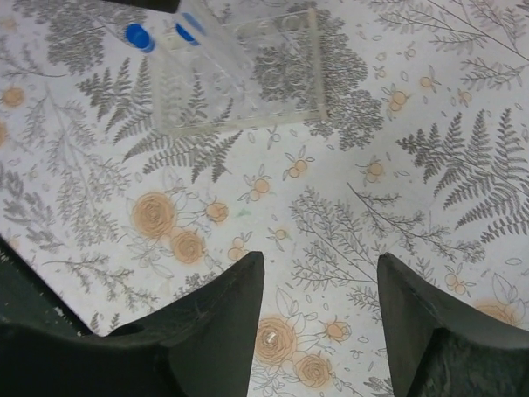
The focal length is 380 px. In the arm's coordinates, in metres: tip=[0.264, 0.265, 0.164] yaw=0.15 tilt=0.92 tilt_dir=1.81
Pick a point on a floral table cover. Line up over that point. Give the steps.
Floral table cover: at (491, 165)
Going straight down, the gripper lands at: (345, 244)
Error right in the picture ~ 0.114 m
Error up in the picture ~ 0.062 m
Picture right, in the arm's axes = (cos(yaw), sin(yaw)) = (cos(0.15), sin(0.15)) = (0.989, 0.149)
Picture up, in the arm's axes = (-sin(yaw), cos(yaw)) = (-0.149, 0.989)
Move = error right * picture right + error up * picture up = 0.114 * (0.989, 0.149) + 0.062 * (-0.149, 0.989) = (0.104, 0.078) m
New position = tip + move = (0.264, 0.265) + (0.104, 0.078) = (0.368, 0.343) m
Length of the move = sqrt(0.104**2 + 0.078**2) = 0.130 m
Already lined up (within 0.02 m)? 0.130 >= 0.02, so no
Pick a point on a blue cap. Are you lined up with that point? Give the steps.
Blue cap: at (137, 35)
Going straight down, the gripper lands at: (345, 244)
Error right in the picture ~ -0.124 m
Error up in the picture ~ 0.135 m
Picture right, in the arm's axes = (cos(yaw), sin(yaw)) = (cos(0.15), sin(0.15)) = (0.989, 0.149)
Picture up, in the arm's axes = (-sin(yaw), cos(yaw)) = (-0.149, 0.989)
Move = error right * picture right + error up * picture up = -0.124 * (0.989, 0.149) + 0.135 * (-0.149, 0.989) = (-0.143, 0.115) m
New position = tip + move = (0.264, 0.265) + (-0.143, 0.115) = (0.121, 0.380) m
Length of the move = sqrt((-0.143)**2 + 0.115**2) = 0.184 m
Lined up (within 0.02 m)? 0.184 >= 0.02, so no
